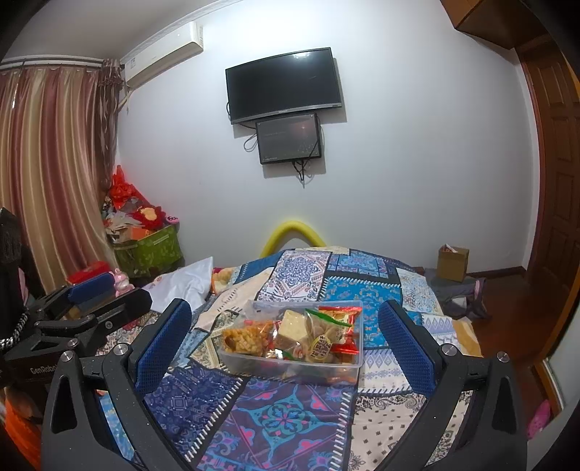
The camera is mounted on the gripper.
Query: Which has the larger depth value, the spot at [400, 169] or the spot at [309, 238]? Return JSON.
Result: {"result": "spot at [309, 238]"}
Query: Which has the larger depth value, the spot at [216, 312] or the spot at [322, 251]? Return JSON.
Result: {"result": "spot at [322, 251]"}
Query: Which has the larger depth value, the spot at [349, 239] or the spot at [442, 329]? Return JSON.
Result: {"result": "spot at [349, 239]"}
Query: the camera and the spot at [252, 351] less than 70 cm apart? Return JSON.
Result: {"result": true}
Query: Say how far the spot at [322, 251] is from the spot at [442, 329]. Use centimeters. Return JSON.
Result: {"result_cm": 50.0}
Query: Any idea how far the spot at [400, 169] is from the spot at [349, 239]? Use centimeters. Return JSON.
Result: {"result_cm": 58.8}
